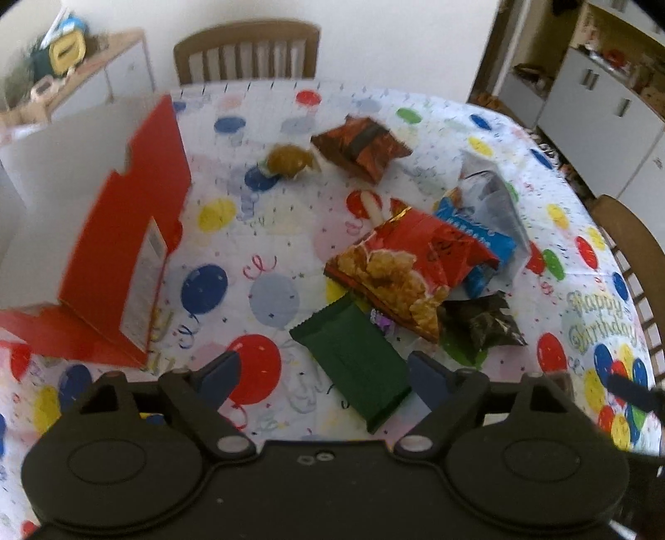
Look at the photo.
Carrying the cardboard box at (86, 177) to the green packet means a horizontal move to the right in the frame.
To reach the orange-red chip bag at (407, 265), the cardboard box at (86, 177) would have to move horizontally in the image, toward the right.
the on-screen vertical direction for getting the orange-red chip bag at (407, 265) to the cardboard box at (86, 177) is up
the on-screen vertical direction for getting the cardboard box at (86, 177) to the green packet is down
